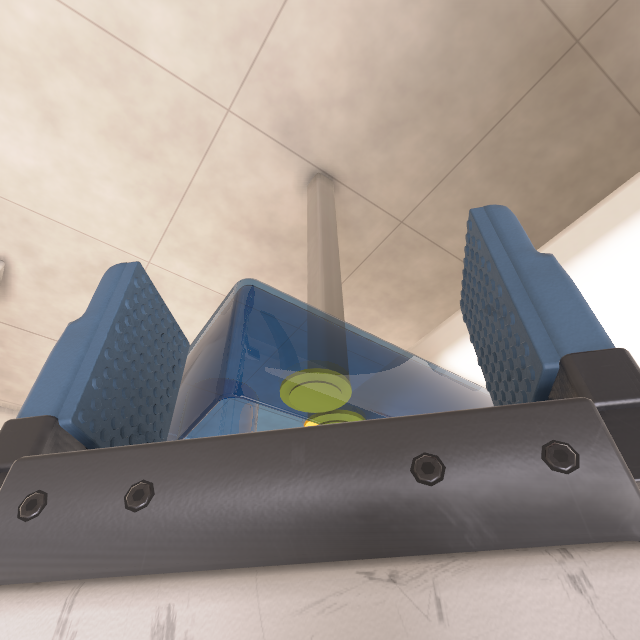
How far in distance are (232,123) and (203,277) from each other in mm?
465

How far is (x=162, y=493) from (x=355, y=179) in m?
1.048

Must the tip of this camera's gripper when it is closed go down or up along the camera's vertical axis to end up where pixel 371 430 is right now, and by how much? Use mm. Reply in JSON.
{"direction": "down", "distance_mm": 27}

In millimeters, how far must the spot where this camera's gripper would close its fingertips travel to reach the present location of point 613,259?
250

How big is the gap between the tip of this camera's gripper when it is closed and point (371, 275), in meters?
1.151

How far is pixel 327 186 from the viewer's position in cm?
100.0

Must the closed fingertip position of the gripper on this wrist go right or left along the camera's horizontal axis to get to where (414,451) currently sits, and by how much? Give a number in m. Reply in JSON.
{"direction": "right", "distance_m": 0.017}

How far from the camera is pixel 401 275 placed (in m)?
1.267

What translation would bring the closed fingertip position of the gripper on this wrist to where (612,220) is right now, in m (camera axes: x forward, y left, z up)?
(0.152, -0.195, 0.055)

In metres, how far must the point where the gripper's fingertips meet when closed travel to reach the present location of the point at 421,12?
0.891

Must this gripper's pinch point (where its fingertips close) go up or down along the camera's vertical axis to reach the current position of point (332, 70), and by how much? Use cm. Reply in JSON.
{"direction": "up", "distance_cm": 49.1}

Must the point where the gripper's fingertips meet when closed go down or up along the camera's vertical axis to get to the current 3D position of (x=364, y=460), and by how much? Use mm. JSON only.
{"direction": "down", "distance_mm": 31}

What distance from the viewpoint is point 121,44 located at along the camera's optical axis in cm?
82.6

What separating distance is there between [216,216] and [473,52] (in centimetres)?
67.6

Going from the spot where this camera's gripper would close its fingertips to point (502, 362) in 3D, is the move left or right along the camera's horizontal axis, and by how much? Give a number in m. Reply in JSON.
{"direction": "right", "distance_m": 0.046}

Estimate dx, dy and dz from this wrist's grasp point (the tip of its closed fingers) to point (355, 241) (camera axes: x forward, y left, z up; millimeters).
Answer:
(1044, -100, 203)

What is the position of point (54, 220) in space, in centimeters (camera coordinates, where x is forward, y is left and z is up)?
(110.6, 68.1, 25.5)

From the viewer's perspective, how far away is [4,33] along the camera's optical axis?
2.653 ft

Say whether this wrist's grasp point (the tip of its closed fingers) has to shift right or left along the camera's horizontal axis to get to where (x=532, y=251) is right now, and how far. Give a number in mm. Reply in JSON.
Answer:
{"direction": "right", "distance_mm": 51}

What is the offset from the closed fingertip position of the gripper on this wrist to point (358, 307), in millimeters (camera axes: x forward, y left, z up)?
(1230, -125, 29)
